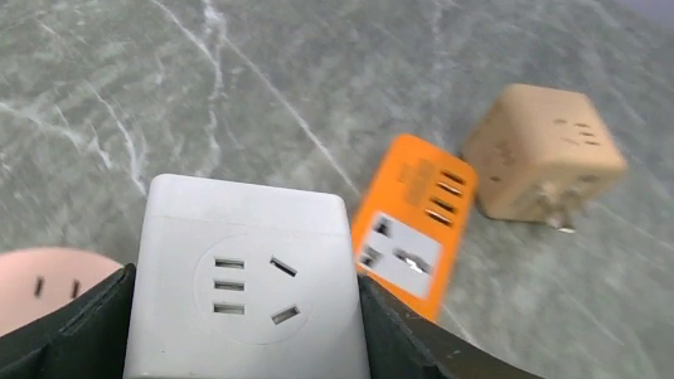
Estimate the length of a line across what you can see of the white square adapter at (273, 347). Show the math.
Actual span ≈ 5.7 cm
Opposite edges: (130, 330), (366, 359)
Apparent span = √((366 − 130)² + (359 − 330)²) = 238 px
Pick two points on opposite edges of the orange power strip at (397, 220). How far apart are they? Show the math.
Actual span ≈ 5.1 cm
Opposite edges: (359, 209), (460, 240)
Apparent span = √((460 − 359)² + (240 − 209)²) = 106 px
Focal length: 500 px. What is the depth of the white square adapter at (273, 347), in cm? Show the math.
Distance = focal length × actual span / apparent span = 500 × 5.7 / 238 = 12.0 cm
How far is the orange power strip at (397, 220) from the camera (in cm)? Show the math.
Distance = focal length × actual span / apparent span = 500 × 5.1 / 106 = 24.1 cm
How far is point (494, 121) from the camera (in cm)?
27.8
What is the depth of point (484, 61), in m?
0.382
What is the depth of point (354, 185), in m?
0.280
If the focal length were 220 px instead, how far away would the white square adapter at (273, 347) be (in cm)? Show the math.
Distance = focal length × actual span / apparent span = 220 × 5.7 / 238 = 5.3 cm
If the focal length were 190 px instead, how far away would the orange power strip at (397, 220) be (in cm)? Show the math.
Distance = focal length × actual span / apparent span = 190 × 5.1 / 106 = 9.1 cm
